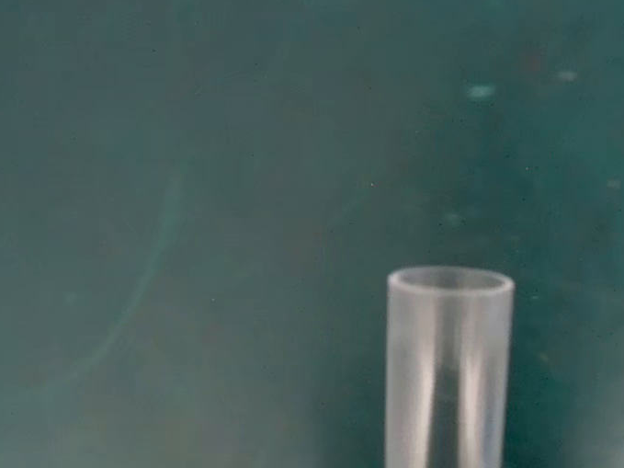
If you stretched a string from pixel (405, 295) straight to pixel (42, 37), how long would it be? 5.2 cm.
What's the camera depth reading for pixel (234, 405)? 8.6 cm.
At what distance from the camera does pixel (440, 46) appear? 7.3 cm.
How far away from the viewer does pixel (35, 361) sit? 9.4 cm.
